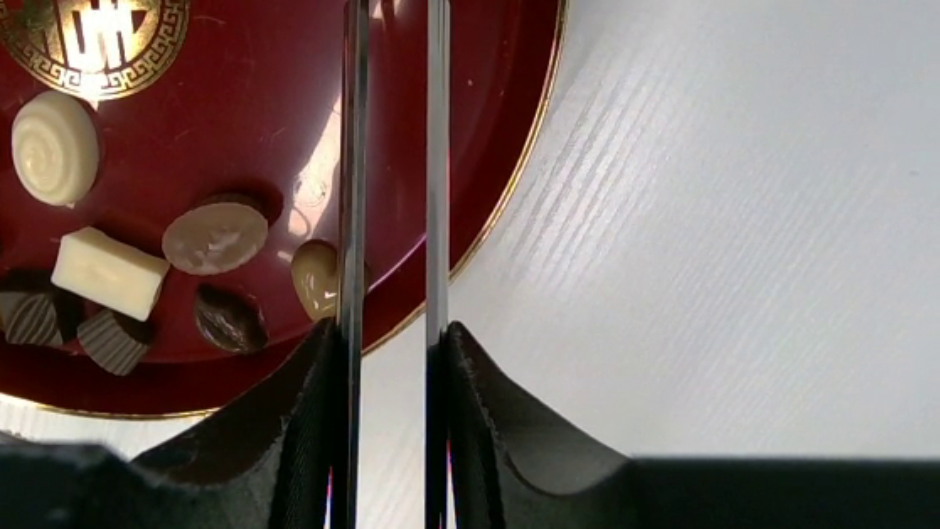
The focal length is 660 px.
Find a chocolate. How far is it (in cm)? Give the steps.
Position in the image: (229, 324)
Edges: (196, 311), (265, 334)
Apparent size = √((265 - 196)² + (334 - 311)²) = 73 px
True size ≈ 2.7 cm
Distance from the camera = focal length × true size / apparent size = 660 × 2.7 / 73 = 24.4 cm
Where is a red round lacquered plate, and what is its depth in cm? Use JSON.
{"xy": [216, 95], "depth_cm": 22.2}
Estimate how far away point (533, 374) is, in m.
0.262
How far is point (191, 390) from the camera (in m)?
0.251
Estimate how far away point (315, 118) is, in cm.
22.4
